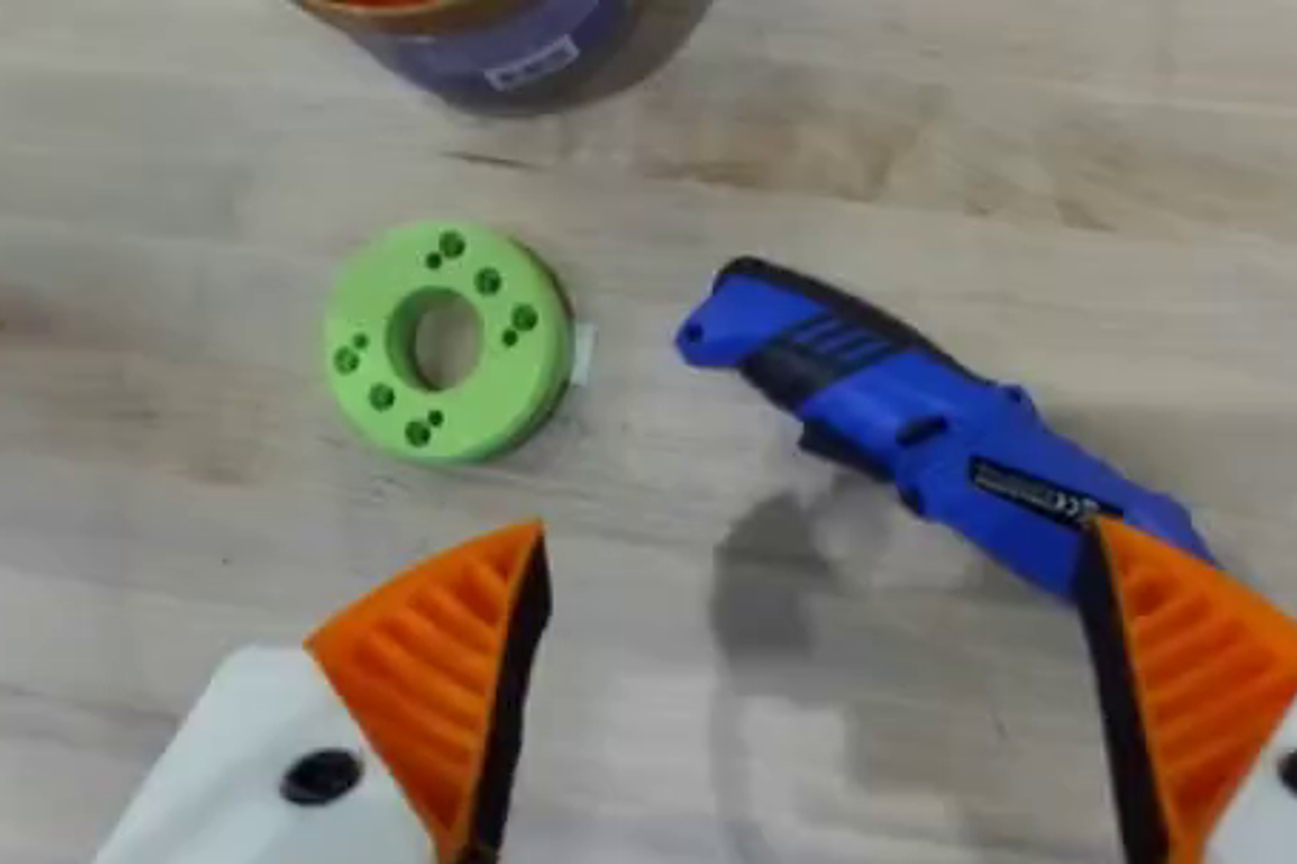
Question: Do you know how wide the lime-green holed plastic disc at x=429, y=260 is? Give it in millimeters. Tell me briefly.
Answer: The width of the lime-green holed plastic disc at x=429, y=260 is 90 millimeters.

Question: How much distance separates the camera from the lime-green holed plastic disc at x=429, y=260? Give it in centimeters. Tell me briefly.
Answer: Along the camera's viewing axis, the lime-green holed plastic disc at x=429, y=260 is 38 centimeters out.

